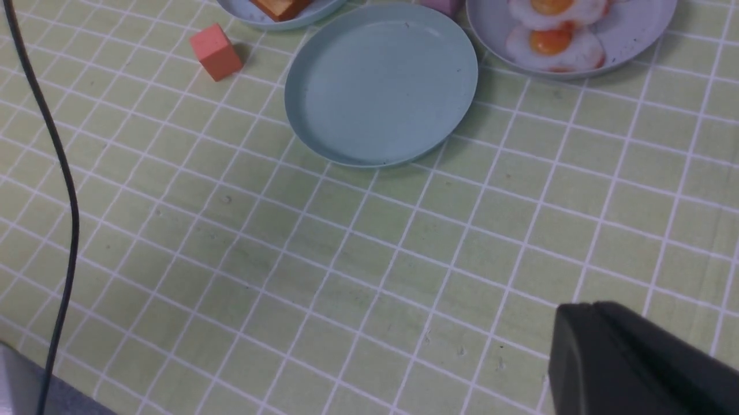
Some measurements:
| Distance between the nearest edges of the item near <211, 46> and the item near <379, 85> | 2.6 inches |
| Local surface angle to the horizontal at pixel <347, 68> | 2° |
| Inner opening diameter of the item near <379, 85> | 6.9 inches |
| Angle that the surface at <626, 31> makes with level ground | 1° |
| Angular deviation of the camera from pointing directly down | 28° |
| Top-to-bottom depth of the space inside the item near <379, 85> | 0.6 inches |
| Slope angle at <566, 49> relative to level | 3° |
